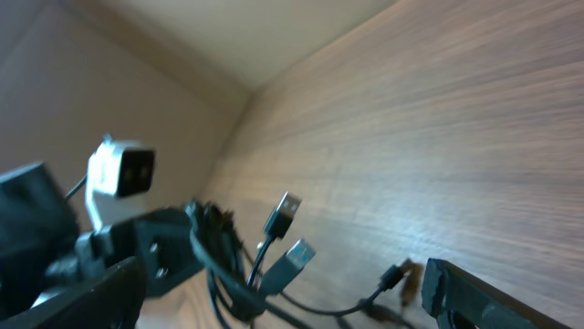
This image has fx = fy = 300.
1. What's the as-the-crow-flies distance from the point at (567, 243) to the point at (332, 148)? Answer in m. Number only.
0.284
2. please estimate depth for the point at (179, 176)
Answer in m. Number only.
0.909
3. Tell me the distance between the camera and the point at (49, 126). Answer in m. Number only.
0.782
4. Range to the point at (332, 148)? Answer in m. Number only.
0.427
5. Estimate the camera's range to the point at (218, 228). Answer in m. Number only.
0.223
